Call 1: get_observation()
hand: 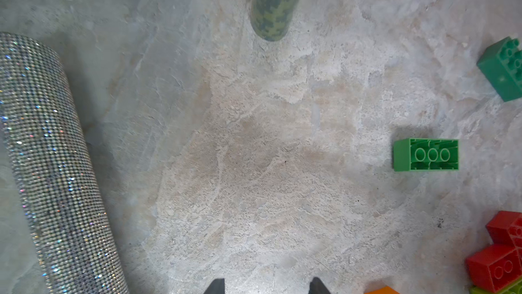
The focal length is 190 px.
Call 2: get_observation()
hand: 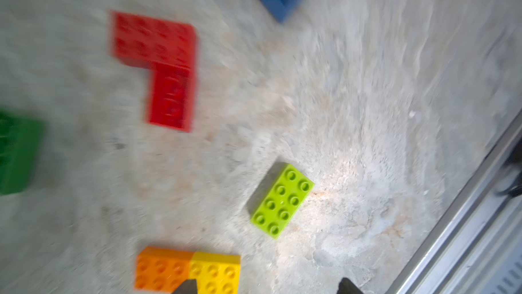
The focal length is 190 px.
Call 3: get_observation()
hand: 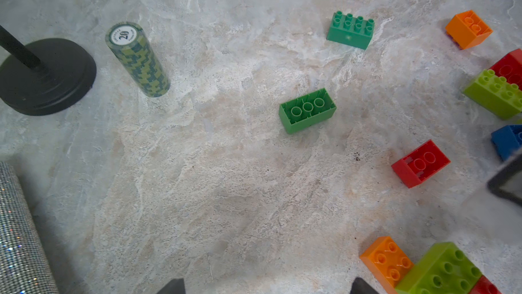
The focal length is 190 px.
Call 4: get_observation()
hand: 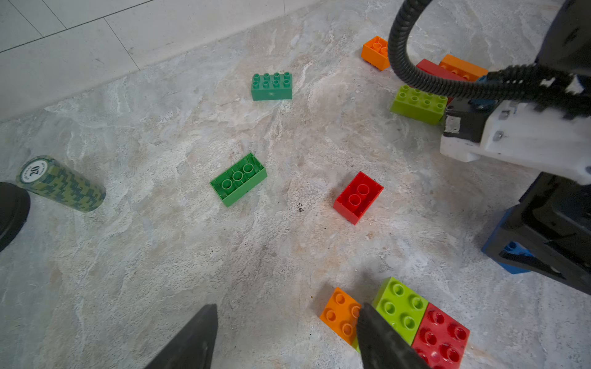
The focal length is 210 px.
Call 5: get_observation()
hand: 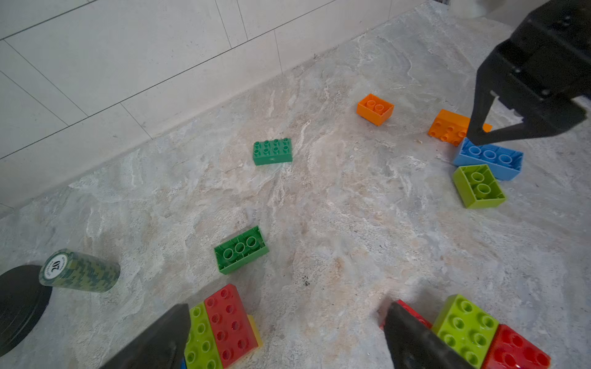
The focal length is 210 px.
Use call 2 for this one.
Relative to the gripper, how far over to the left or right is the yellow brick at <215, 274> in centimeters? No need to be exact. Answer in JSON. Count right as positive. {"right_cm": -5}
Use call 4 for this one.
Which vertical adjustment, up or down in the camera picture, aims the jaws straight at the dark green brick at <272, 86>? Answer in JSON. {"estimate": "up"}
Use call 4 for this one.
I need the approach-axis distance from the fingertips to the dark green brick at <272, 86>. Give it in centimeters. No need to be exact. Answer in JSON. {"estimate_cm": 29}
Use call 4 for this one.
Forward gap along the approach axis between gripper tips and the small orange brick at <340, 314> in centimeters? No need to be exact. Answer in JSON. {"estimate_cm": 6}
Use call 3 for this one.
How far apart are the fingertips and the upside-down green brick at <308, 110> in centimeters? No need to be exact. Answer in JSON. {"estimate_cm": 20}
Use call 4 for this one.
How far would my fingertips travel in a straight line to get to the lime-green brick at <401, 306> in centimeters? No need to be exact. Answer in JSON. {"estimate_cm": 12}
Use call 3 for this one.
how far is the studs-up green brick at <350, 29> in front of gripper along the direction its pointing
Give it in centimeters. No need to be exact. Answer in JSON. {"estimate_cm": 28}
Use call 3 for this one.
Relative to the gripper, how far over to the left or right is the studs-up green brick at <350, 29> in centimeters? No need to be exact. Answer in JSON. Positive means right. {"right_cm": 12}
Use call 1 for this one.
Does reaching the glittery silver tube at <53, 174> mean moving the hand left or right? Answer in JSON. {"estimate": "left"}
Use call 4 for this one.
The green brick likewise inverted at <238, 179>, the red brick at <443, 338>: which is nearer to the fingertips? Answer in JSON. {"estimate": "red brick"}
